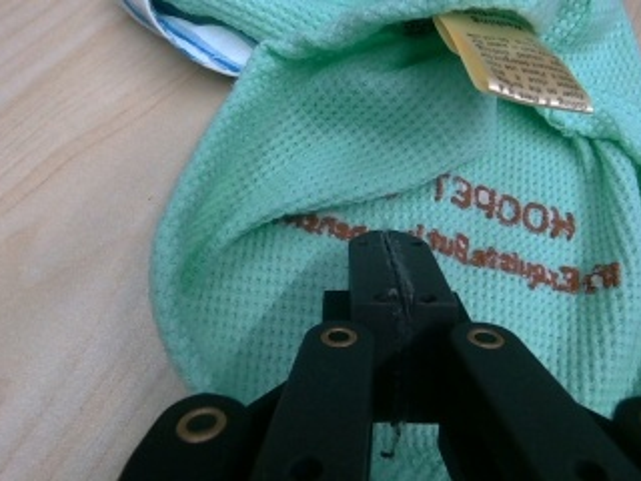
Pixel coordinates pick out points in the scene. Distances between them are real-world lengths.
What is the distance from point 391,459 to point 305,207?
55 millimetres

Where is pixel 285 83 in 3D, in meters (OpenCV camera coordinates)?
(-0.009, -0.040, 0.113)

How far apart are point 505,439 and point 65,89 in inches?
5.51

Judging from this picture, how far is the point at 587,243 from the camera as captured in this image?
0.119 m

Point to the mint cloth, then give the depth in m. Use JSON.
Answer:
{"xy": [353, 131], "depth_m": 0.123}

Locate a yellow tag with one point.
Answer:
[511, 61]

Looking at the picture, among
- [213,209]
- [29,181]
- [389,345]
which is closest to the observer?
[389,345]

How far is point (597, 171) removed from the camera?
4.87 inches

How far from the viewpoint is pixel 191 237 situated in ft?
0.313

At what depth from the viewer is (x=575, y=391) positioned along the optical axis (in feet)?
0.351

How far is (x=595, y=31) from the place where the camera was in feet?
0.424

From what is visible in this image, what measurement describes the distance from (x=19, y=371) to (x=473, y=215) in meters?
0.119

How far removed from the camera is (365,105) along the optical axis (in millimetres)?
124

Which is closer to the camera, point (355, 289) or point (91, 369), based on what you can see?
point (355, 289)

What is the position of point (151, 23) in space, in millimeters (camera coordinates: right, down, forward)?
(-49, -63, 128)

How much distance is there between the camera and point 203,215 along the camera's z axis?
9.6cm

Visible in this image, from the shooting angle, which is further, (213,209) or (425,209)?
(425,209)

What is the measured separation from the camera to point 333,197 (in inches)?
3.83

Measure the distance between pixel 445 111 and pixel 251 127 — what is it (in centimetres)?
5.7
